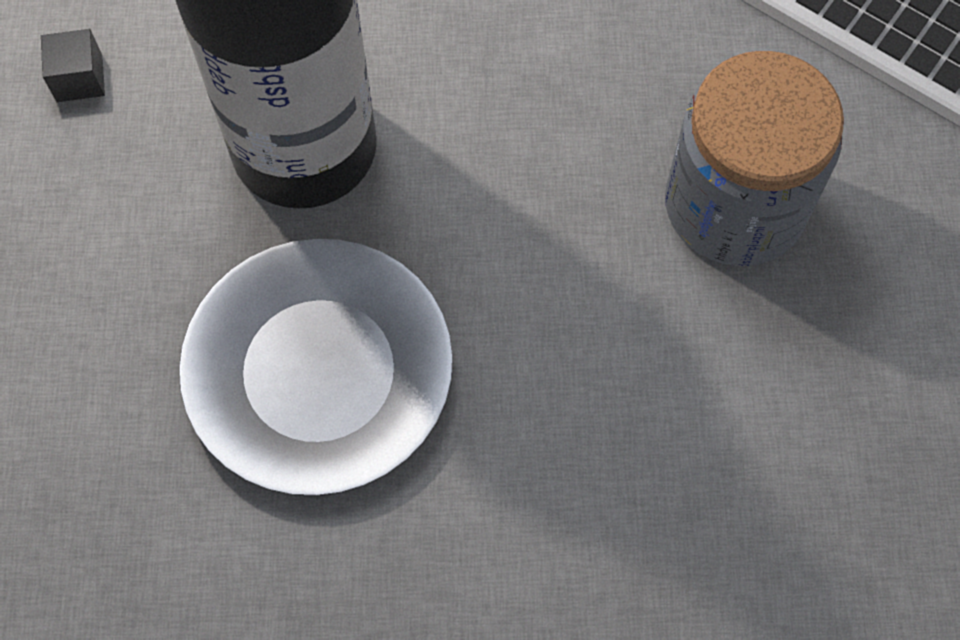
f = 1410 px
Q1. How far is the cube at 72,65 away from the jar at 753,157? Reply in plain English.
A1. Around 40.2 cm, point to point.

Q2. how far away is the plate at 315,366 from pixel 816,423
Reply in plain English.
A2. About 28.0 cm, straight-line.

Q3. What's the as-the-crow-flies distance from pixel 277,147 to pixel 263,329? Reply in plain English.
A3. 10.6 cm

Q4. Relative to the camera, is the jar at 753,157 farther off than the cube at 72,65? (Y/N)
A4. N

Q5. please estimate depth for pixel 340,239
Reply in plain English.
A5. The depth is 82.0 cm.

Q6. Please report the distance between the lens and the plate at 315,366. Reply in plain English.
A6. 78.7 cm, roughly.

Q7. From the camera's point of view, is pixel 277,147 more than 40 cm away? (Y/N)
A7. Y

